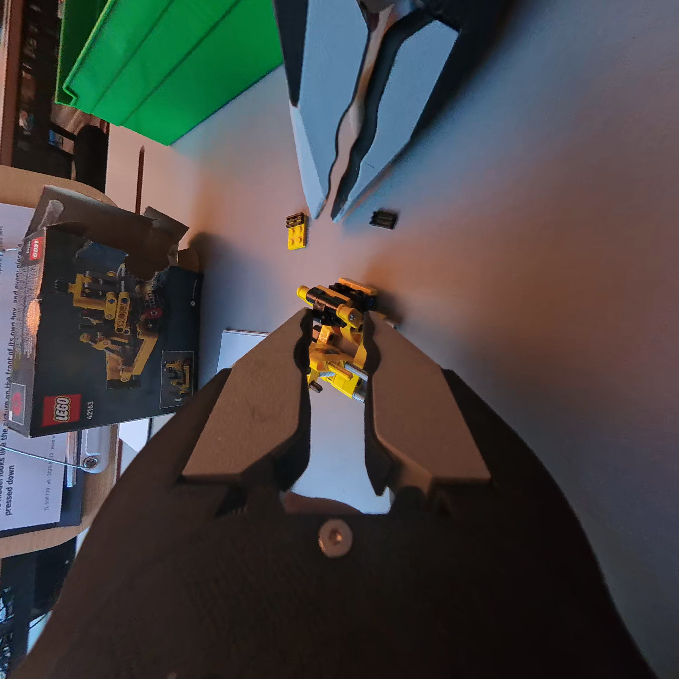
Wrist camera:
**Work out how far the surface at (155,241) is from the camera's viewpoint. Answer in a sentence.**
The distance from the camera to the surface at (155,241) comes out to 26.5 centimeters.

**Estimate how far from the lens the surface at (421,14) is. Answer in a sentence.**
The distance between the lens and the surface at (421,14) is 11.7 centimeters.

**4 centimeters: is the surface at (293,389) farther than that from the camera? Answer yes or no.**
yes

